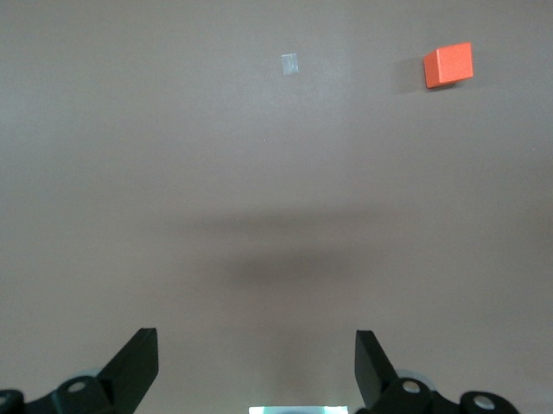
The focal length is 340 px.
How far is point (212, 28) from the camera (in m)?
0.52
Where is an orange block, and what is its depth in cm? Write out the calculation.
Pixel: (448, 65)
Edge pixels: (444, 47), (452, 82)
Apparent size = √((452 − 444)² + (82 − 47)²) = 36 px
Real size ≈ 5.1 cm
Distance from the camera = focal length × real size ÷ apparent size = 340 × 5.1 ÷ 36 = 48.2 cm
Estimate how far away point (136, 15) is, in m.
0.52
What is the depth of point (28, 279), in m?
0.62
